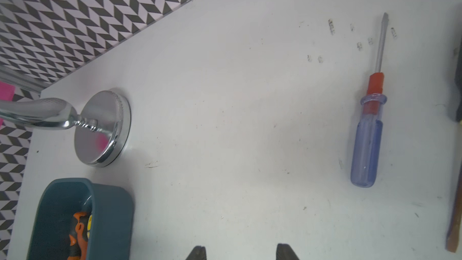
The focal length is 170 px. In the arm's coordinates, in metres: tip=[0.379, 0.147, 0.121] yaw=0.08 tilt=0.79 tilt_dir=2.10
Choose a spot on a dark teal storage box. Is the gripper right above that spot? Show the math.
Dark teal storage box: at (70, 195)
Going straight down, the gripper lands at: (273, 224)
Error right in the picture ≈ -0.370 m
Error up in the picture ≈ 0.027 m
Picture right, in the arm's axes = (cos(yaw), sin(yaw)) = (cos(0.08), sin(0.08)) = (0.997, 0.080)
Picture up, in the arm's axes = (-sin(yaw), cos(yaw)) = (-0.080, 0.997)
Move = error right × picture right + error up × picture up = -0.370 × (0.997, 0.080) + 0.027 × (-0.080, 0.997) = (-0.371, -0.003) m
Target = tip + move = (0.379, 0.147) + (-0.371, -0.003) = (0.008, 0.144) m
Length of the move = √((-0.371)² + (-0.003)²) = 0.371 m
Lined up (within 0.02 m)? 0.371 ≥ 0.02, so no
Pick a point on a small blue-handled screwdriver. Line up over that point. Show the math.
Small blue-handled screwdriver: at (369, 128)
Going straight down, the gripper lands at: (273, 224)
Error right in the picture ≈ 0.096 m
Error up in the picture ≈ 0.088 m
Picture right, in the arm's axes = (cos(yaw), sin(yaw)) = (cos(0.08), sin(0.08)) = (0.997, 0.080)
Picture up, in the arm's axes = (-sin(yaw), cos(yaw)) = (-0.080, 0.997)
Move = error right × picture right + error up × picture up = 0.096 × (0.997, 0.080) + 0.088 × (-0.080, 0.997) = (0.089, 0.095) m
Target = tip + move = (0.379, 0.147) + (0.089, 0.095) = (0.468, 0.242) m
Length of the move = √(0.089² + 0.095²) = 0.130 m
Lined up to begin with (within 0.02 m)? 0.130 ≥ 0.02, so no
